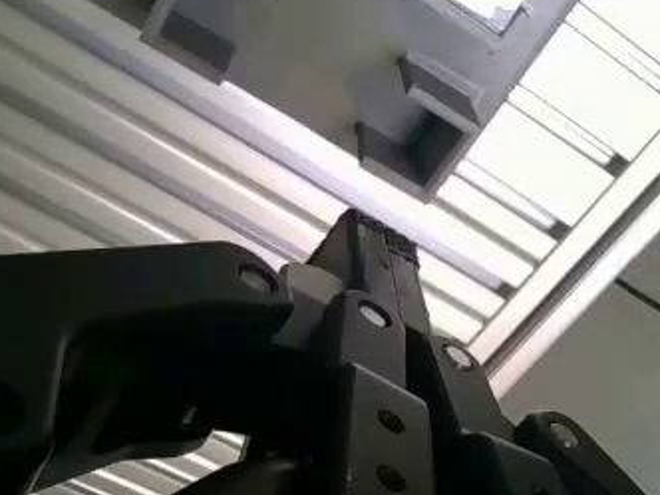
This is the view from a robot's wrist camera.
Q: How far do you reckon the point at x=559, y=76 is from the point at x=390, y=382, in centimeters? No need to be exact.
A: About 27 cm apart.
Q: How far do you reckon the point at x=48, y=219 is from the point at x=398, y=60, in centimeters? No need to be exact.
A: About 18 cm apart.
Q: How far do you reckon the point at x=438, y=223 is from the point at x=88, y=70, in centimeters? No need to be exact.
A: About 17 cm apart.
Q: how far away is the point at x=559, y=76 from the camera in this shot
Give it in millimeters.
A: It's about 336 mm away.
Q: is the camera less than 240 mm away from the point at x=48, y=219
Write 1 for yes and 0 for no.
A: 0
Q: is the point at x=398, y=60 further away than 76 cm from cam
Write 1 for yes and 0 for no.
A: 0
